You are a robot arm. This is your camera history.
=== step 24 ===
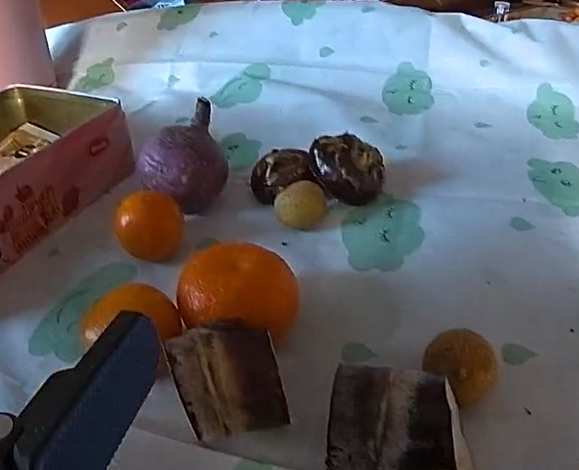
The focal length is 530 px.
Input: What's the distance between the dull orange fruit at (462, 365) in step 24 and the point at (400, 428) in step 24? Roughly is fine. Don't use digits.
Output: four centimetres
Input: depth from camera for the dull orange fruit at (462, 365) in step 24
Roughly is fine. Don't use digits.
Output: seventeen centimetres
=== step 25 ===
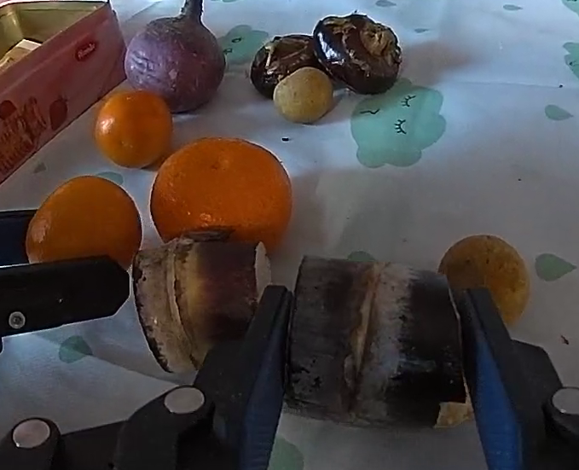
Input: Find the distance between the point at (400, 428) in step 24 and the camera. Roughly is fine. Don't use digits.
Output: thirteen centimetres
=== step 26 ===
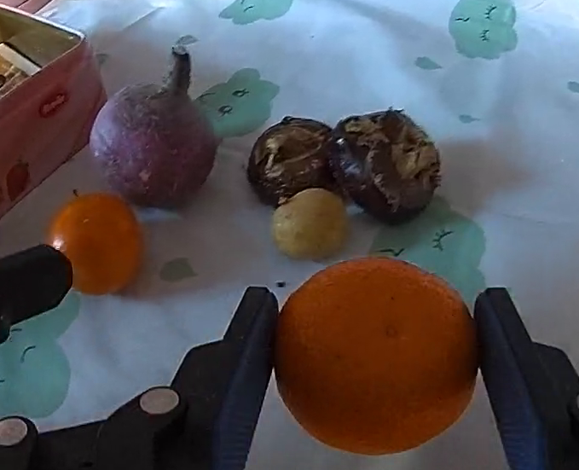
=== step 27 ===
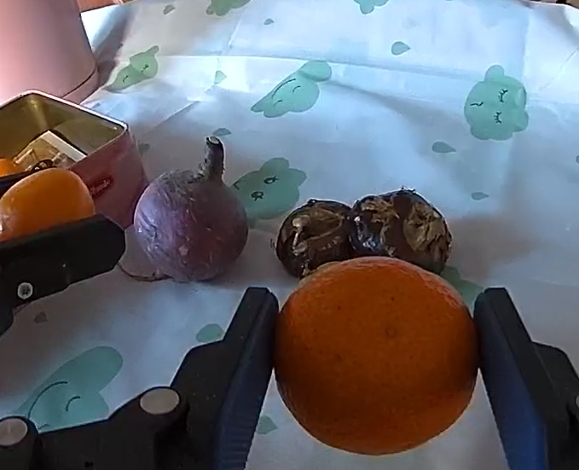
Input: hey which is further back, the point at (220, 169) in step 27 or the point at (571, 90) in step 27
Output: the point at (571, 90) in step 27
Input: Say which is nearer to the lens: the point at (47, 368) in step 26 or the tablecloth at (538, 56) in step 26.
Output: the point at (47, 368) in step 26
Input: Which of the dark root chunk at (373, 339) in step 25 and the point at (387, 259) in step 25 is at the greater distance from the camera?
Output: the point at (387, 259) in step 25
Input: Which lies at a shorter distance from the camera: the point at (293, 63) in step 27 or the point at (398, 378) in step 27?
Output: the point at (398, 378) in step 27
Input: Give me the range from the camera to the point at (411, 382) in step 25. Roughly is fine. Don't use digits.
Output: ten centimetres
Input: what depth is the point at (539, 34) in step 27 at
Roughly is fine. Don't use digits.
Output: thirty-one centimetres
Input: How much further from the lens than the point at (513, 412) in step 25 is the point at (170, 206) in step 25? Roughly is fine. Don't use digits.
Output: nine centimetres
